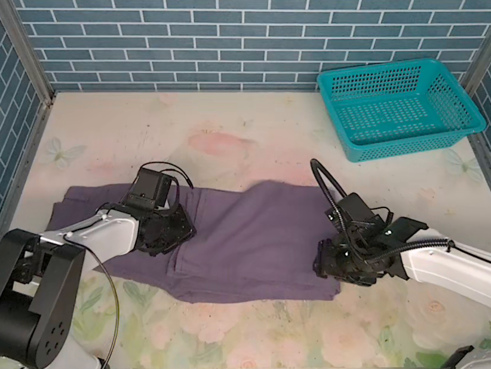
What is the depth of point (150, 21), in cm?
109.5
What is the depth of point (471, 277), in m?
0.522
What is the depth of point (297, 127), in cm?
116.4
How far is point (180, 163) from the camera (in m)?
1.085
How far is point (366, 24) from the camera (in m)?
1.103
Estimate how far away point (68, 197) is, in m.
0.999
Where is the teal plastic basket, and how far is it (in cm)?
(381, 110), 119.9 cm
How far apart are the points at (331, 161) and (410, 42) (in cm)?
37.8
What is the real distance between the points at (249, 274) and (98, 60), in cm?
69.4
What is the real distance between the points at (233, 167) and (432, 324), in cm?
53.3
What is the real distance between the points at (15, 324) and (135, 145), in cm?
68.5
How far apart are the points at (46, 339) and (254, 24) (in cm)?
83.9
